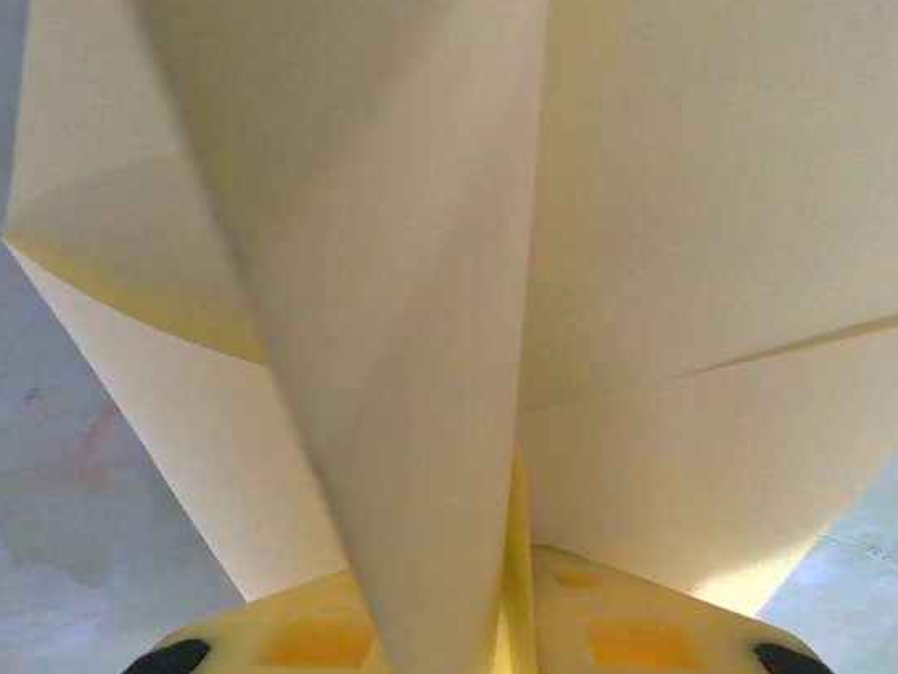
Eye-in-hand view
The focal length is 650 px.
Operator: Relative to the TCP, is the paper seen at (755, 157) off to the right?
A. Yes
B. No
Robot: A
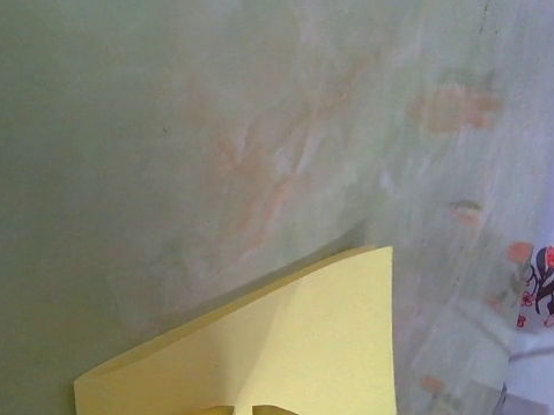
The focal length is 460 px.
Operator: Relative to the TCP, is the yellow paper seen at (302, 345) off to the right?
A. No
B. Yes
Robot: B
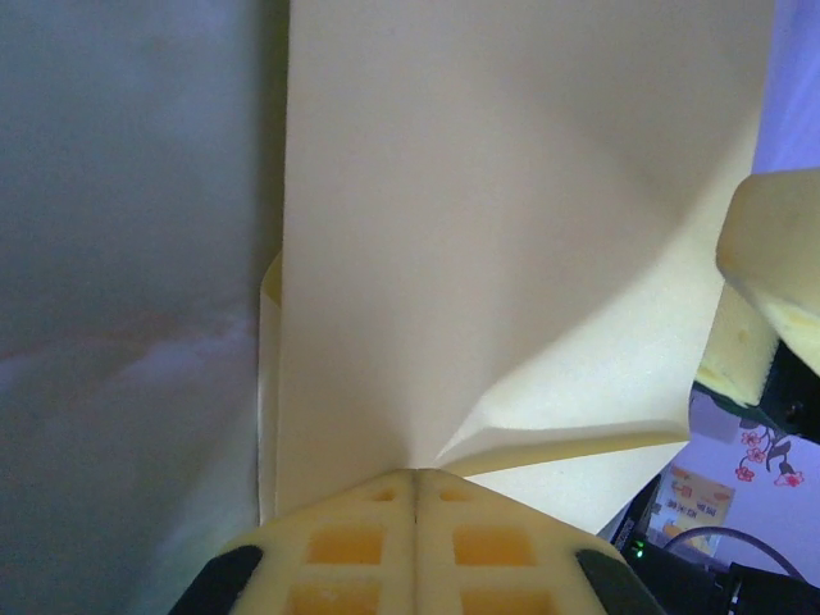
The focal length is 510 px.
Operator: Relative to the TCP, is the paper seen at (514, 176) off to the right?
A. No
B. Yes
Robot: B
